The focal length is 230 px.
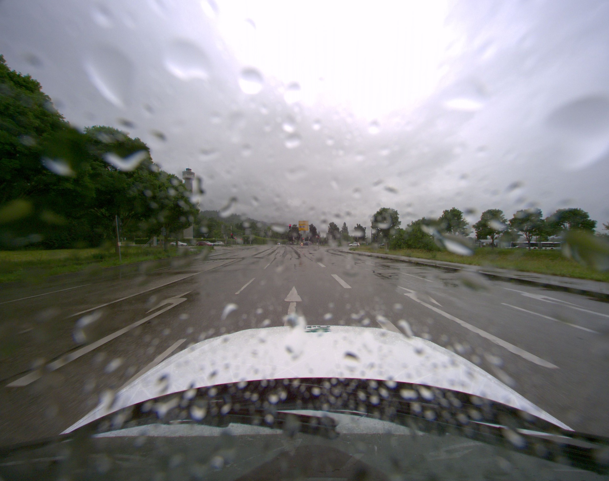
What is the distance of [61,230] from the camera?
151 ft

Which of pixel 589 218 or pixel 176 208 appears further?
pixel 589 218

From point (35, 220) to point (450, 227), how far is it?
8396 centimetres

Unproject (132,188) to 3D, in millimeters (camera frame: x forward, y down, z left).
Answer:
(19675, -4288, 15239)

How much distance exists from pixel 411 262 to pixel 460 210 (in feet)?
156

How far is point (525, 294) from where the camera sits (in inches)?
254

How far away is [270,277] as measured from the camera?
9546mm

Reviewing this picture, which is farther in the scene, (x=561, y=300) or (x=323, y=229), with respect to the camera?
(x=323, y=229)

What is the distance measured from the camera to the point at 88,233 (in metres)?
50.8

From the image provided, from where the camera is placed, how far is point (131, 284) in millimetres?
8764

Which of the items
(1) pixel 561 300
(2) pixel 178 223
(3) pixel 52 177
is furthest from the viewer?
(2) pixel 178 223

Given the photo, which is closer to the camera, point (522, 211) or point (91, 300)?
point (91, 300)

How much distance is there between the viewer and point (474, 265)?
13.2 meters

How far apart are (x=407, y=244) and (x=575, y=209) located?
43423 millimetres

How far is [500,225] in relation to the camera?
170ft

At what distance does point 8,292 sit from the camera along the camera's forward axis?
9120mm

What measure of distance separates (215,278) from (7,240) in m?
50.8

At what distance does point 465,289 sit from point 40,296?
43.2ft

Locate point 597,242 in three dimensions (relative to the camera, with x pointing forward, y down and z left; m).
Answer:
(28.77, 0.41, -36.40)

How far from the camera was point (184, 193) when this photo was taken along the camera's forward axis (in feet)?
101

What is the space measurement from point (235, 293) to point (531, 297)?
320 inches

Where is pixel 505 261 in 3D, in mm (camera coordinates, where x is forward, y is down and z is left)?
(13707, 1335, -11823)

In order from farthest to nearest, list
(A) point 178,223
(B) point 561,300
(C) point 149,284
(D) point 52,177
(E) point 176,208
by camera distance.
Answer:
(A) point 178,223 > (E) point 176,208 > (D) point 52,177 > (C) point 149,284 > (B) point 561,300
